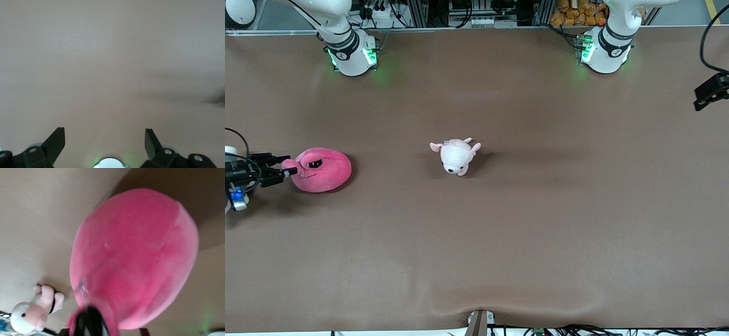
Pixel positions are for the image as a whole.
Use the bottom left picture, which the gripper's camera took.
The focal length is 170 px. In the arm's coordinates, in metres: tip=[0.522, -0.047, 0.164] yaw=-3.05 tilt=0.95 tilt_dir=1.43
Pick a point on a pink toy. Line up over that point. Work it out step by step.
Pink toy: at (136, 254)
Going straight down, the gripper lands at: (104, 335)
Gap right in the picture ≈ 0.012 m
Gap up in the picture ≈ 0.057 m
Picture right, in the arm's axes = (cos(yaw), sin(yaw)) = (cos(-3.05), sin(-3.05)) = (-0.996, -0.091)
Picture up, in the arm's axes = (-sin(yaw), cos(yaw)) = (0.091, -0.996)
Move = gap right * picture right + gap up * picture up = 0.012 * (-0.996, -0.091) + 0.057 * (0.091, -0.996) = (-0.007, -0.058) m
New position = tip + move = (0.522, -0.047) + (-0.007, -0.058) = (0.515, -0.105) m
Length of the move = sqrt((-0.007)^2 + (-0.058)^2) = 0.058 m
Lined up before moving (within 0.02 m)? 0.058 >= 0.02, so no
